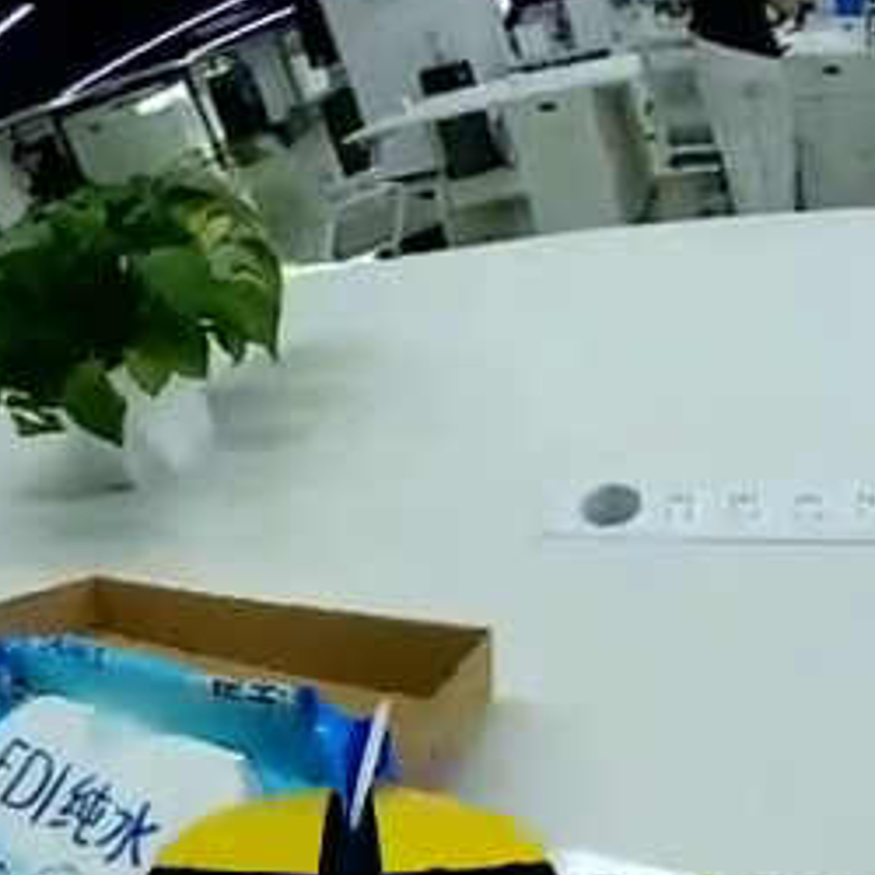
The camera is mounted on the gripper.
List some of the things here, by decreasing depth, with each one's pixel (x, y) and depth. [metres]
- white office chair: [533, 43], 4.664 m
- white desk: [621, 68], 2.668 m
- white office chair: [680, 134], 2.478 m
- white desk: [827, 36], 2.319 m

